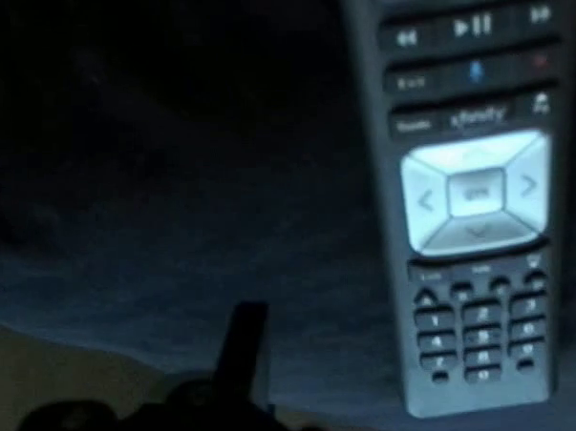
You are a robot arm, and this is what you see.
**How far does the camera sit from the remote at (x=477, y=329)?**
The remote at (x=477, y=329) sits about 19.4cm away.

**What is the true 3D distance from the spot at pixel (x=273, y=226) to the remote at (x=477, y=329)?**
Around 6.4cm, point to point.

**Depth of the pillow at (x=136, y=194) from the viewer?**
About 19.5cm from the camera.

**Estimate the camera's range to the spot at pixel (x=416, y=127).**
I'd say 15.4cm.

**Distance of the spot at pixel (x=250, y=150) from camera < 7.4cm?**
no

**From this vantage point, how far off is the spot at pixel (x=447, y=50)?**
The camera is 14.3cm from the spot at pixel (x=447, y=50).

